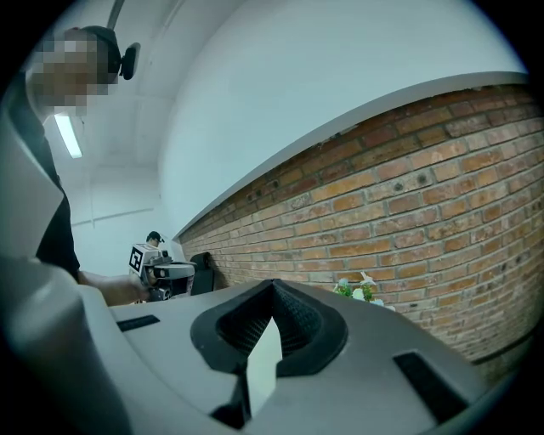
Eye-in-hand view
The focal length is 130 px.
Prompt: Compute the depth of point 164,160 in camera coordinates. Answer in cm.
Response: 156.5

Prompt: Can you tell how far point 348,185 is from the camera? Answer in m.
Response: 0.410

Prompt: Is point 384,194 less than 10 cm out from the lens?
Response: No.

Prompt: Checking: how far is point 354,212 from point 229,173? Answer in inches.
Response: 21.6

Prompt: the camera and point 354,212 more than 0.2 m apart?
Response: Yes.

